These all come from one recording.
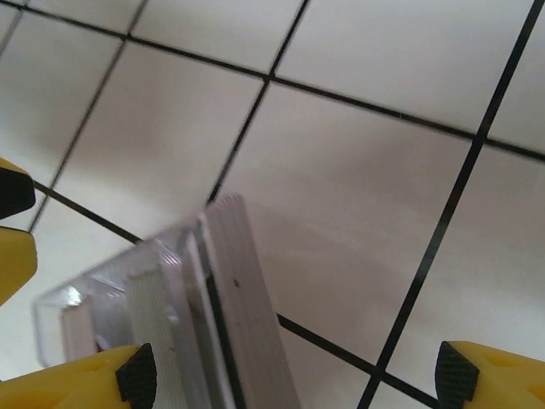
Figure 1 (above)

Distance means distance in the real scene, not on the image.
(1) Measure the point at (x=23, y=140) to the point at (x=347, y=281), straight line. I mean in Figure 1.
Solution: 21.4 cm
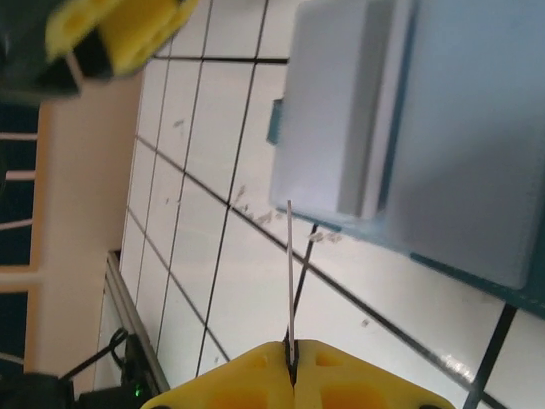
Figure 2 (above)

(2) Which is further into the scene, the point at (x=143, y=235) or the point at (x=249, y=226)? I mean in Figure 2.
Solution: The point at (x=143, y=235)
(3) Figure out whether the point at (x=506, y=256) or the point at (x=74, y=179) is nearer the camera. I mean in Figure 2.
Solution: The point at (x=506, y=256)
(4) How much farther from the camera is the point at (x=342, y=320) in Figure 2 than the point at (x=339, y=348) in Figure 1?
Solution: 2.5 cm
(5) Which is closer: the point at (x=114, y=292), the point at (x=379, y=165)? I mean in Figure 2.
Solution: The point at (x=379, y=165)
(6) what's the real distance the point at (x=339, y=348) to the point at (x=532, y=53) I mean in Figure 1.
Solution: 14.1 cm
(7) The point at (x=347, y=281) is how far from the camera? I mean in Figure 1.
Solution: 16.0 cm
